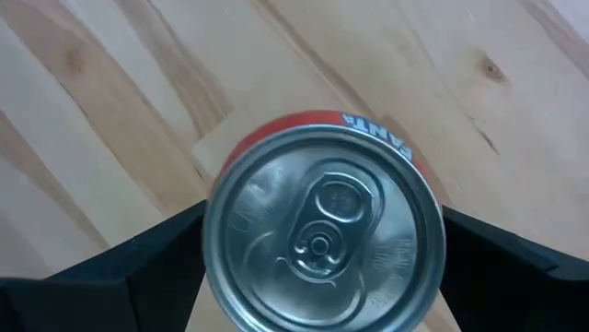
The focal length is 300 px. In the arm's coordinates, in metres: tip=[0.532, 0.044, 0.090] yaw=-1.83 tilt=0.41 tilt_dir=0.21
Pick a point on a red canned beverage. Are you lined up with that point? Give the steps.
Red canned beverage: at (326, 241)
Where the gripper would land: (321, 217)
Offset right in the picture ≈ 0.005 m
Offset up in the picture ≈ 0.001 m
Picture right, in the arm's axes = (cos(yaw), sin(yaw)) = (cos(-1.83), sin(-1.83)) = (-0.256, -0.967)
Picture up, in the arm's axes = (-sin(yaw), cos(yaw)) = (0.967, -0.256)
Move = offset right * picture right + offset up * picture up = 0.005 * (-0.256, -0.967) + 0.001 * (0.967, -0.256) = (0.000, -0.005) m
New position = tip + move = (0.532, 0.044) + (0.000, -0.005) = (0.532, 0.039) m
Length of the move = sqrt(0.000^2 + (-0.005)^2) = 0.005 m
Lined up (within 0.02 m)? 0.005 < 0.02, so yes
